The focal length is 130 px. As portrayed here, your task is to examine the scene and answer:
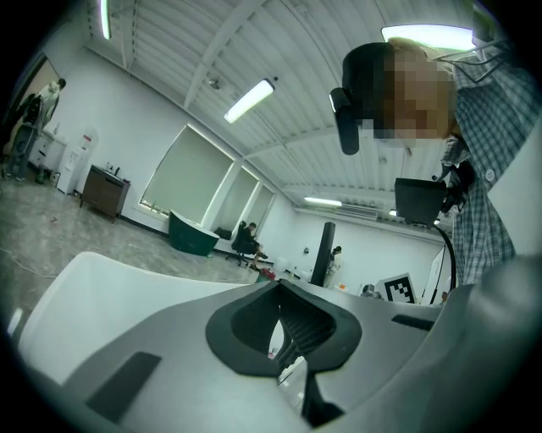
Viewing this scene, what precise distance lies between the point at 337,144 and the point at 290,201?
3.411m

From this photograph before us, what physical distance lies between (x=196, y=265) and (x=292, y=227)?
4124 millimetres

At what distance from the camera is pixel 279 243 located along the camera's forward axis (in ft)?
17.351

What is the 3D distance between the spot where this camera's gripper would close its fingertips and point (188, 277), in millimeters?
2227

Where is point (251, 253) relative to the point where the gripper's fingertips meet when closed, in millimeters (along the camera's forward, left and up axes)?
(3438, 701, -1021)

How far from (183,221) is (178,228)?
0.204m

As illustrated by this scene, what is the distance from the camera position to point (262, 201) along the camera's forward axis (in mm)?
4547

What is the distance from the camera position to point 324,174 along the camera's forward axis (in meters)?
3.178

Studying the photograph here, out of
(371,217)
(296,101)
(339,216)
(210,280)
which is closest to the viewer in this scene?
(296,101)

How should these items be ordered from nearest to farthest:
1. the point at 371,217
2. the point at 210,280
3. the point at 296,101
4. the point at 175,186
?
1. the point at 296,101
2. the point at 210,280
3. the point at 175,186
4. the point at 371,217

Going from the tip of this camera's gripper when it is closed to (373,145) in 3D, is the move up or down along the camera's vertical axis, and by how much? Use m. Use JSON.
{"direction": "up", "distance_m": 1.285}

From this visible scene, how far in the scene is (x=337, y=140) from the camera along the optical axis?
6.599ft

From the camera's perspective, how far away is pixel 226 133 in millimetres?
2903

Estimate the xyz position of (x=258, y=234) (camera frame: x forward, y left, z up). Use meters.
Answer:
(4.522, 0.622, -0.672)

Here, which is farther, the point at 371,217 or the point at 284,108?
the point at 371,217

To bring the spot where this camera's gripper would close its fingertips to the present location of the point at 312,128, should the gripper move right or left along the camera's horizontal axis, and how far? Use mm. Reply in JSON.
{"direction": "right", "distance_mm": 658}

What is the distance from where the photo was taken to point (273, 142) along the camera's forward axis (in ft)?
9.104

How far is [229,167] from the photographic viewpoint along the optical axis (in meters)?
3.561

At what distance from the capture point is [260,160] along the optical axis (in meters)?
3.736

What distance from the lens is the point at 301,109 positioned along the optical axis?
170.2 centimetres

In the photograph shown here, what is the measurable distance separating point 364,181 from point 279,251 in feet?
13.369

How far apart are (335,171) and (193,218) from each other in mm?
3914

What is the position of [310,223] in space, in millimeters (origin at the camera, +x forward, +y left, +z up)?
(5115, -1407, -313)

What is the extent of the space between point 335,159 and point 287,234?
12.245 feet

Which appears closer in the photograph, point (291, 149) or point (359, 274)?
point (291, 149)

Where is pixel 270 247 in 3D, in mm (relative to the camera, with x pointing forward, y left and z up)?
(4959, 216, -1245)

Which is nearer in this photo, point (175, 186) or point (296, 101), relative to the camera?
point (296, 101)
